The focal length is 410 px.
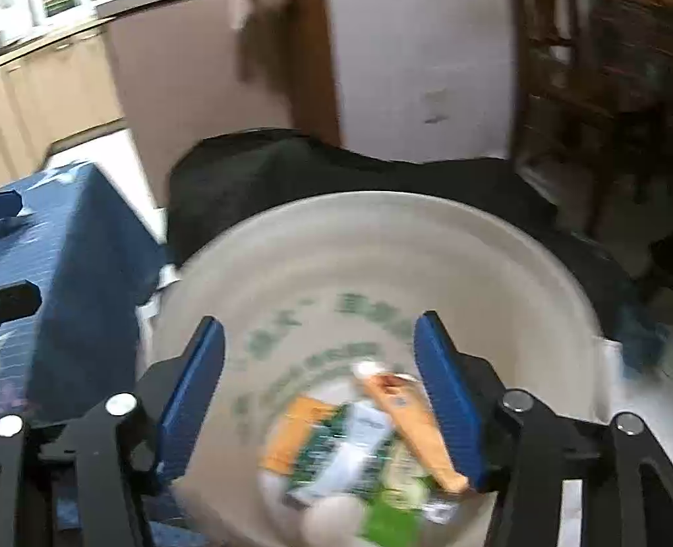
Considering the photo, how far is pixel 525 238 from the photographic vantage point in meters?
0.233

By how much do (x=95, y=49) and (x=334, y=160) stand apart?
6.812ft

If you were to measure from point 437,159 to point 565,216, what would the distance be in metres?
0.475

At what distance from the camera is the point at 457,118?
1.185 metres

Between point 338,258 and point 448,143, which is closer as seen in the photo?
point 338,258

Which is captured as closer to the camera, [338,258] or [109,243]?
[338,258]

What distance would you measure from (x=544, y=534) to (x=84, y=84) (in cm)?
286.8

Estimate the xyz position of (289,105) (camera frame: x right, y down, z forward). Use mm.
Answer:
(-153, -541, 1220)

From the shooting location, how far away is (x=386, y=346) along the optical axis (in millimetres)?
391

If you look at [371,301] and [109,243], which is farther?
[109,243]

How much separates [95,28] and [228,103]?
166.7 cm

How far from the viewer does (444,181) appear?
105.1cm

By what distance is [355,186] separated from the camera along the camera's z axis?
964 mm

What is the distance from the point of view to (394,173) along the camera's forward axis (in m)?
1.095

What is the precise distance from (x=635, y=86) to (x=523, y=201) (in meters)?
0.723

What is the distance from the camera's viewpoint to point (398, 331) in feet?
1.227

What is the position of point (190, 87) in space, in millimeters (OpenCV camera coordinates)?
(-441, -551, 1059)

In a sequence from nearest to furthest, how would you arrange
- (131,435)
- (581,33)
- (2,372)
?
(131,435), (2,372), (581,33)

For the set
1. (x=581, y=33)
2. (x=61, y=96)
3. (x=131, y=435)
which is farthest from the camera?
(x=61, y=96)

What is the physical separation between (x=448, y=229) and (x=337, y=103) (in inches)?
32.44

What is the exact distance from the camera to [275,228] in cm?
28.5

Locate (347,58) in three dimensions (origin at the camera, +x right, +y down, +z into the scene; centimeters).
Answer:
(3.2, -54.4, 92.1)

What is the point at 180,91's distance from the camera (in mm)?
1055
